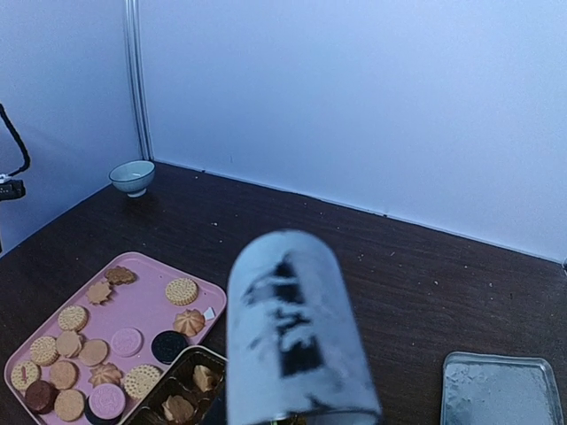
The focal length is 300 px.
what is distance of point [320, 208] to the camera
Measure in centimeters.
62.7 centimetres

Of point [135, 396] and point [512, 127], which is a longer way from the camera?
point [512, 127]

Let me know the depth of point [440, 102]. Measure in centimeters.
47.6 centimetres

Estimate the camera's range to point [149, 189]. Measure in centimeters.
67.1 centimetres

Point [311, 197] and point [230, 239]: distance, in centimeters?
21.6 centimetres

